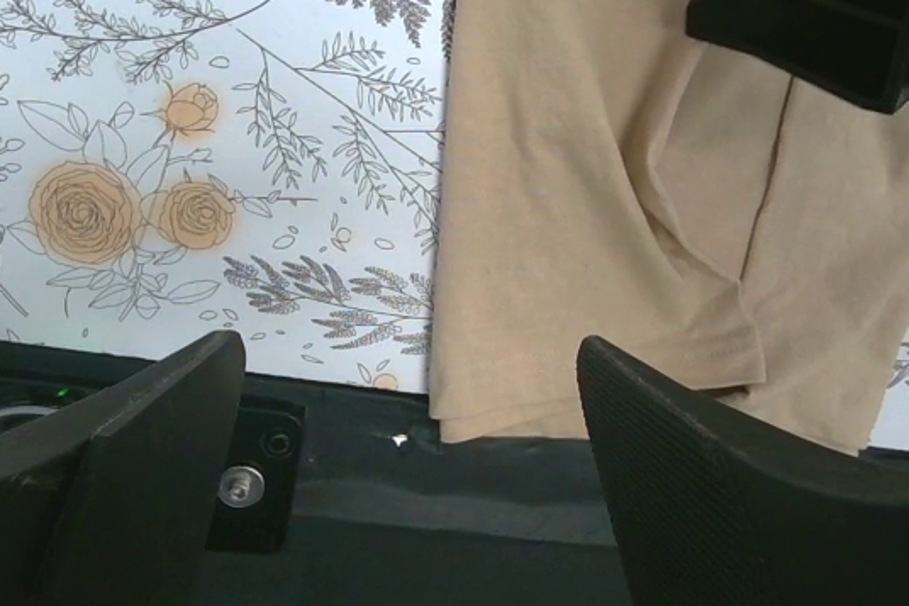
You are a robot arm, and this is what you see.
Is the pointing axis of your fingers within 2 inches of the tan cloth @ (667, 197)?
No.
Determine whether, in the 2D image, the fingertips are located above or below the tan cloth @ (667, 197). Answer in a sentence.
The fingertips appear below the tan cloth @ (667, 197) in the 2D image.
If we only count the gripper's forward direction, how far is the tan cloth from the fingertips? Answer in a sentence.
The forward distance from the fingertips along the gripper's axis to the tan cloth is 4.6 inches.
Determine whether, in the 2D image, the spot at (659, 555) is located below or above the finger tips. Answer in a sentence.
In the 2D image, the spot at (659, 555) is below the finger tips.
